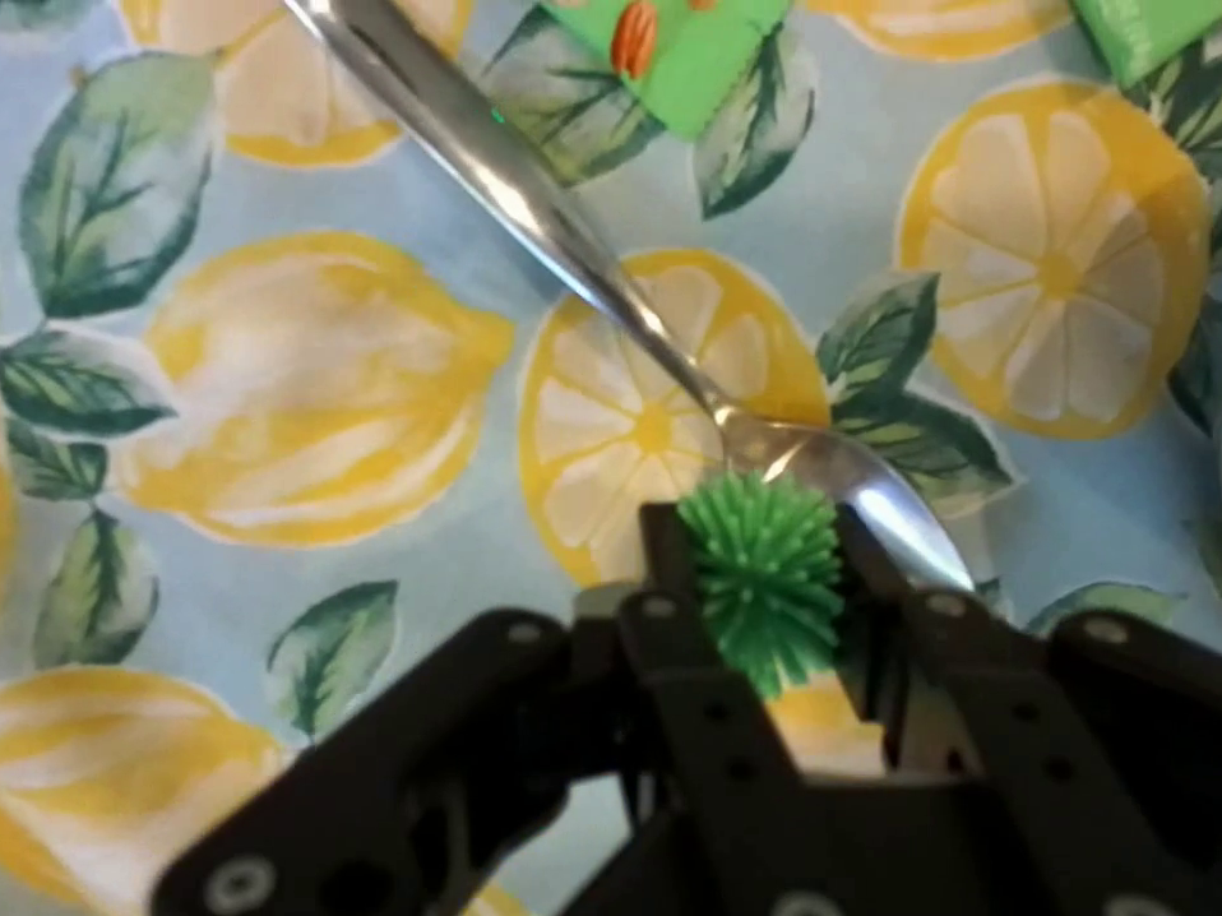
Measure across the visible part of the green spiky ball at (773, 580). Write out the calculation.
Physical size ≈ 3.7 cm
Edge pixels: (747, 474), (798, 682)
Apparent size = sqrt((798 - 747)^2 + (682 - 474)^2) = 214 px
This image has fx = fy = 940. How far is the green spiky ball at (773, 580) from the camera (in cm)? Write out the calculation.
Depth = focal length * physical size / apparent size = 940 * 3.7 / 214 = 16.3 cm
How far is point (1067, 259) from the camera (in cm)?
21.1
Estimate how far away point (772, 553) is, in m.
0.156
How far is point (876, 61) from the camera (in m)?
0.201
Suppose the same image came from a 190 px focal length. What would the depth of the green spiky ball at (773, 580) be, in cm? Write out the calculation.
Depth = focal length * physical size / apparent size = 190 * 3.7 / 214 = 3.3 cm
